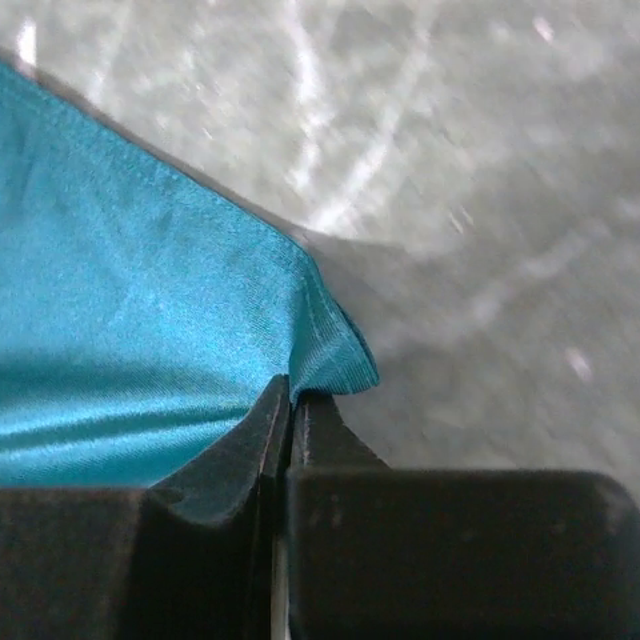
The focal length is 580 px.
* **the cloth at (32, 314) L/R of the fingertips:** left
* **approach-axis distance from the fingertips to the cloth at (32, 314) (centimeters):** 3.8
